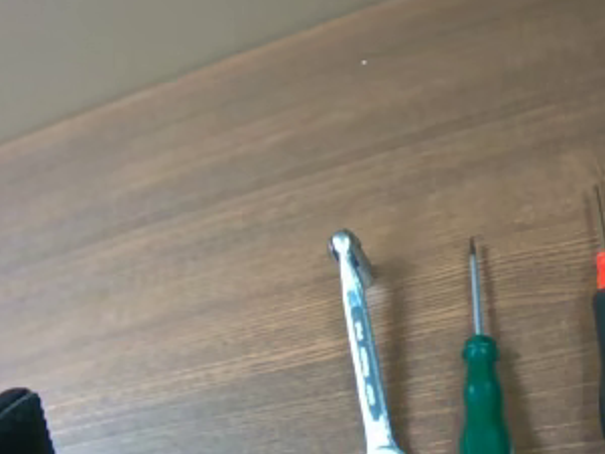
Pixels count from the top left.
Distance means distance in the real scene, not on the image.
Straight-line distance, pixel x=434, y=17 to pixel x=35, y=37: 38.7 cm.
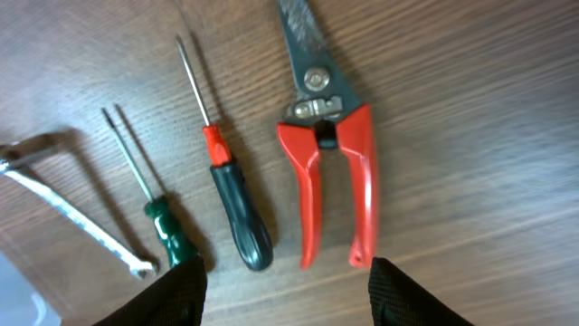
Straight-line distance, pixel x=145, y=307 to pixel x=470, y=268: 20.0 cm.
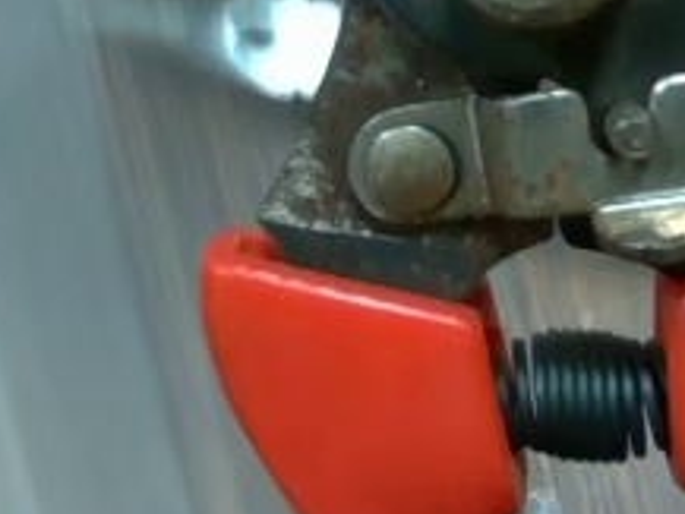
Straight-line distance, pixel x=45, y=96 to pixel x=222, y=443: 9.6 cm.
